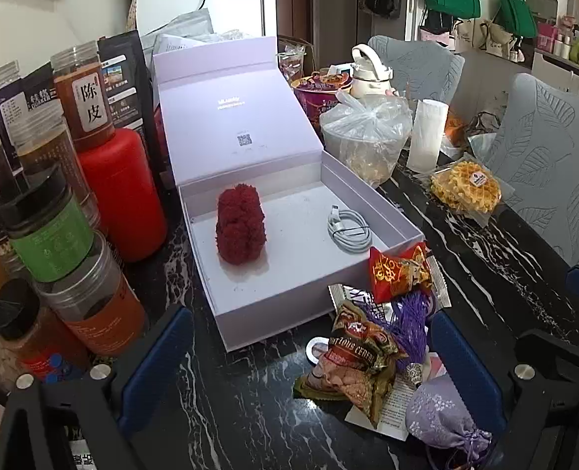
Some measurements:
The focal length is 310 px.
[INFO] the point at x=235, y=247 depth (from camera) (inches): 12.7
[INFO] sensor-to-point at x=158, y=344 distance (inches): 3.4
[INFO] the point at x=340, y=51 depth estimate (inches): 116.9
